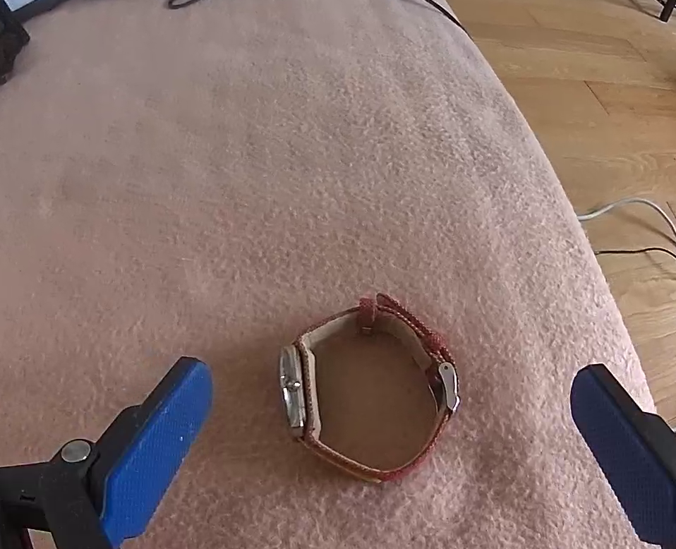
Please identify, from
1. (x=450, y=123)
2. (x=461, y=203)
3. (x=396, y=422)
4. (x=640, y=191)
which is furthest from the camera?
(x=640, y=191)

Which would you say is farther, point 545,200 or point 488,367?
point 545,200

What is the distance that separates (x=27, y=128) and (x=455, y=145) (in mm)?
274

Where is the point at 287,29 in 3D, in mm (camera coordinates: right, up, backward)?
(-39, 166, -264)

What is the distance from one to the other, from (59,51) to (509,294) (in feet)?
1.242

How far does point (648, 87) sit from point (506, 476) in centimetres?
104.0

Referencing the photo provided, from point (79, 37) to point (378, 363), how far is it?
356 mm

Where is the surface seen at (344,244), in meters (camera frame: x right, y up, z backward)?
(0.003, 0.012, -0.179)

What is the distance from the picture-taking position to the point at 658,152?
65.0 cm

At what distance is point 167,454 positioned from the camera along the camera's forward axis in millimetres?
88

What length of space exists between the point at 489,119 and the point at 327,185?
0.106 meters

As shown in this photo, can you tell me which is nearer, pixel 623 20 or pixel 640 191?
pixel 640 191

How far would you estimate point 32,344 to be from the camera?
156 millimetres

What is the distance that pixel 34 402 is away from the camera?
144mm

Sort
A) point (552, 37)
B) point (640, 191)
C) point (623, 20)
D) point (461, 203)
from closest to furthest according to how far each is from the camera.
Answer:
point (461, 203)
point (640, 191)
point (552, 37)
point (623, 20)

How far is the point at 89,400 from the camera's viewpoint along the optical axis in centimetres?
14.6

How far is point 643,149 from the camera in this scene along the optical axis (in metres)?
0.653

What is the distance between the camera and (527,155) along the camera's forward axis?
21.4 cm

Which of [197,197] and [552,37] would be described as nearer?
[197,197]

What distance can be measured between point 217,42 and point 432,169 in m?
0.179

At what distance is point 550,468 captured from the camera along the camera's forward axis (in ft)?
0.432

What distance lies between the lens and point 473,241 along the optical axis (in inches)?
7.07

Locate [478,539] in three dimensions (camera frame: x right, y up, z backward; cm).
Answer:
(4.4, -9.1, -12.1)
